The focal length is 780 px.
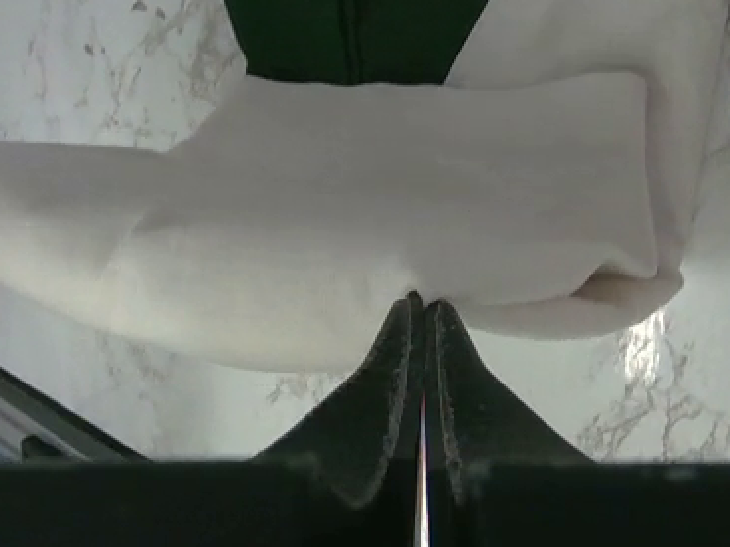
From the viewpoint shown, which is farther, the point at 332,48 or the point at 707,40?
the point at 332,48

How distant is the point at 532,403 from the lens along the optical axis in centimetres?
33.5

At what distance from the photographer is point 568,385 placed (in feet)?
1.051

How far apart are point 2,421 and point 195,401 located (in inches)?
11.73

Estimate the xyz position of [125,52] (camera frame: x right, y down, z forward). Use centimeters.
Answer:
(-14.1, -13.2, 46.4)

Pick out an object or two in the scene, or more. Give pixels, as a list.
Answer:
- cream cloth [379, 211]

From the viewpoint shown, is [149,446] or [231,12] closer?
[231,12]

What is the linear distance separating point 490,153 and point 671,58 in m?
0.071

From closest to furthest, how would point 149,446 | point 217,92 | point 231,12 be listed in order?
point 231,12, point 217,92, point 149,446

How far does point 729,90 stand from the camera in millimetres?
246

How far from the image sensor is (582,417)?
32.0cm

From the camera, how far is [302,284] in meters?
0.193

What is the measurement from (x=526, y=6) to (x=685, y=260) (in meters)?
0.111

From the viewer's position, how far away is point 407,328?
12.8 centimetres

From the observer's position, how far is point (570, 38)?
0.269m

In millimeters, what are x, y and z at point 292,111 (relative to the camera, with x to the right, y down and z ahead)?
(-31, -71, 339)

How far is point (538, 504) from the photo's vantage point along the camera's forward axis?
0.108ft
